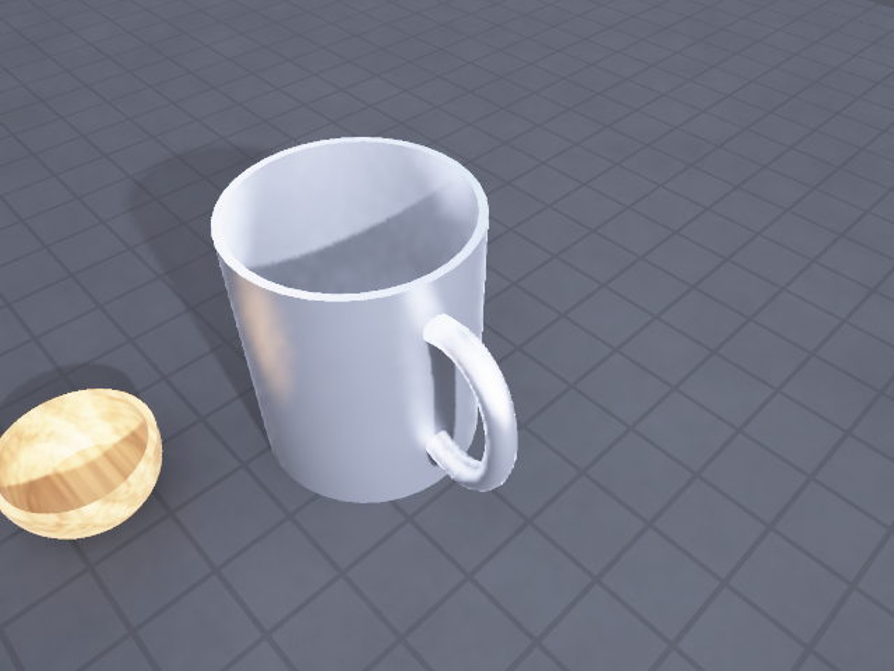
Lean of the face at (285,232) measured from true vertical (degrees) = 0
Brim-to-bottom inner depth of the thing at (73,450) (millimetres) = 22
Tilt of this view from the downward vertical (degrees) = 45
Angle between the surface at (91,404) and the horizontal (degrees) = 86
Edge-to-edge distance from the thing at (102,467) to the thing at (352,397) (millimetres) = 37
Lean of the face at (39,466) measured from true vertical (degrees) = 30
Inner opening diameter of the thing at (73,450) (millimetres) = 51
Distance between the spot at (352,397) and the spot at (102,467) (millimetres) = 118
